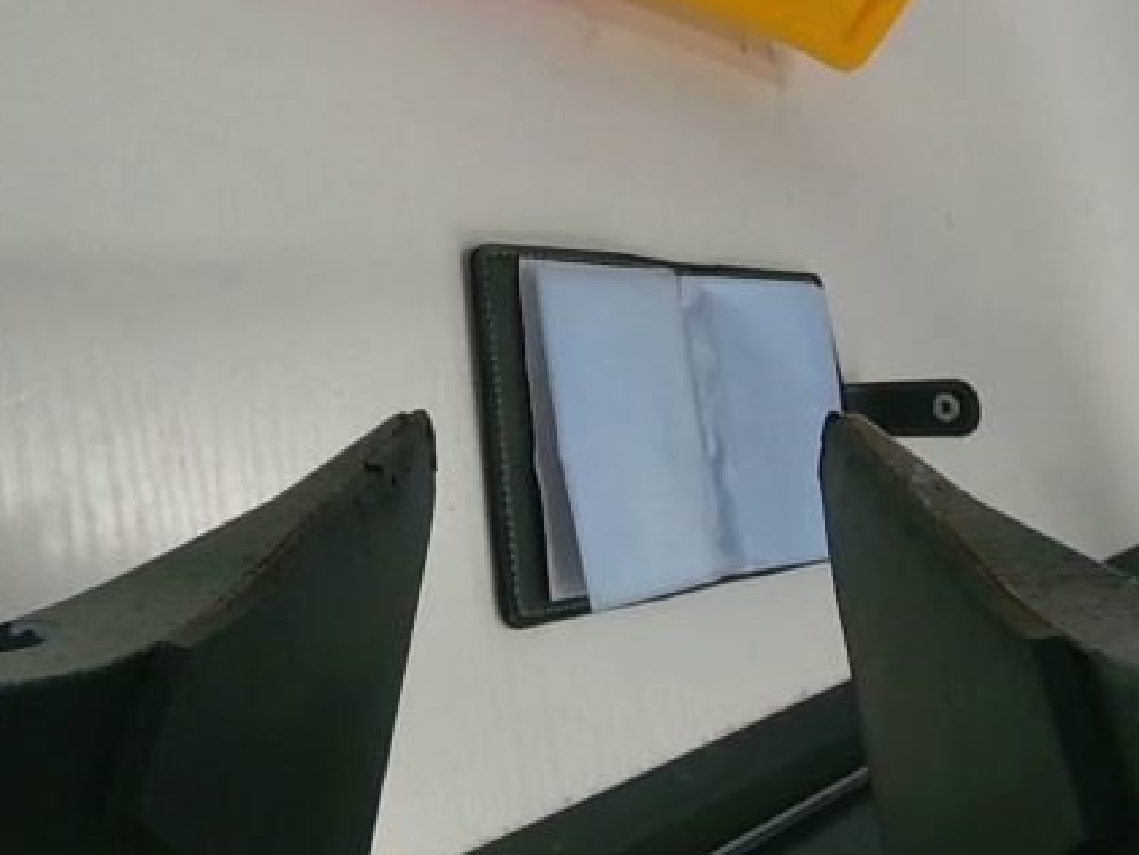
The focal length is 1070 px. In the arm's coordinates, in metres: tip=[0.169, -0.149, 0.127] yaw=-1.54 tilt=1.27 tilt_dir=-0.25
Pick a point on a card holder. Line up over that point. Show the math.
Card holder: at (904, 404)
Where the gripper would land: (272, 502)
Error right in the image ≈ 0.226 m
Error up in the image ≈ 0.048 m
Image right, in the arm's axes = (cos(yaw), sin(yaw)) = (cos(-1.54), sin(-1.54)) = (0.031, -1.000)
Image up, in the arm's axes = (-sin(yaw), cos(yaw)) = (1.000, 0.031)
Move = error right * image right + error up * image up = 0.226 * (0.031, -1.000) + 0.048 * (1.000, 0.031) = (0.055, -0.225) m
Target = tip + move = (0.169, -0.149) + (0.055, -0.225) = (0.224, -0.374) m
Length of the move = sqrt(0.055^2 + (-0.225)^2) = 0.232 m
Lined up already (within 0.02 m)? 0.232 >= 0.02, so no
